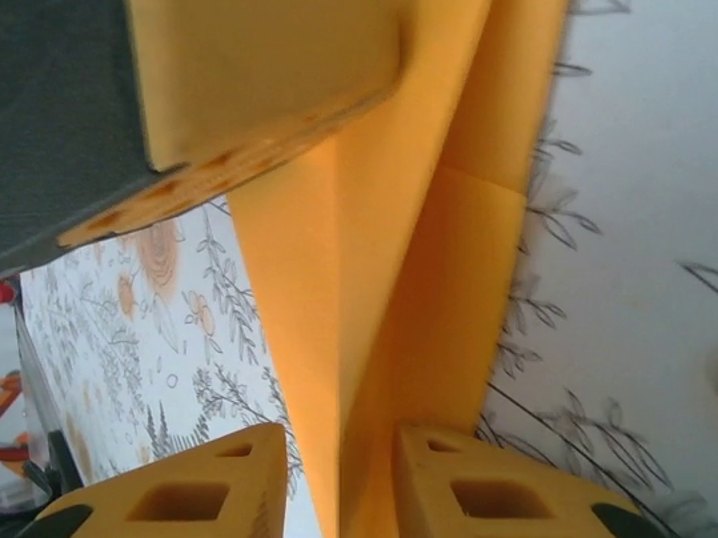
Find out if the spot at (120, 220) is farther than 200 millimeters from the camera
no

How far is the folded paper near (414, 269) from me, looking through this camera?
about 90 millimeters

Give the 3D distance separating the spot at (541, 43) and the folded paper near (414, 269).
about 39 millimeters

